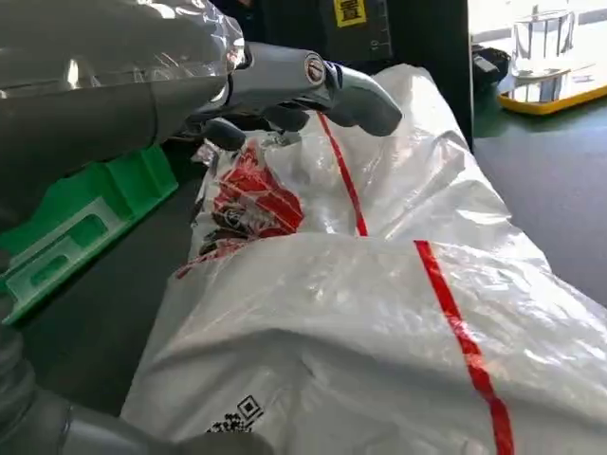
1. Pixel column 41, row 279 or pixel column 431, row 23, farther from camera? Answer in a sentence.
Of the two, pixel column 41, row 279 and pixel column 431, row 23, the farther is pixel column 41, row 279.
2. camera distance: pixel column 441, row 18 less than pixel column 33, row 260?
yes
3. Next, the distance between pixel column 60, row 284 and pixel column 90, row 192. A rough figure will do. Answer in a sentence.
The distance from pixel column 60, row 284 to pixel column 90, row 192 is 9 centimetres.
4. Pixel column 67, row 213 is how far from the camera? A rough figure will do. Answer in a sentence.
From where the picture was taken, pixel column 67, row 213 is about 35 centimetres away.
5. Pixel column 431, row 23 is how far from pixel column 33, row 260? A rough figure will do. Answer in a sentence.
Taking depth into account, pixel column 33, row 260 and pixel column 431, row 23 are 34 centimetres apart.
6. Please report the distance between the lens and pixel column 60, row 284. A rough figure will do. Answer in a sentence.
Pixel column 60, row 284 sits 34 centimetres from the camera.
7. In this picture, how far from the camera is pixel column 90, row 192? A rough figure will do. Answer in a sentence.
Relative to the camera, pixel column 90, row 192 sits at a depth of 36 centimetres.
8. What's the length of the vector from pixel column 441, row 18 to pixel column 41, row 279? A rough figure will do. Answer in a sentence.
Measured point to point, pixel column 441, row 18 and pixel column 41, row 279 are 35 centimetres apart.
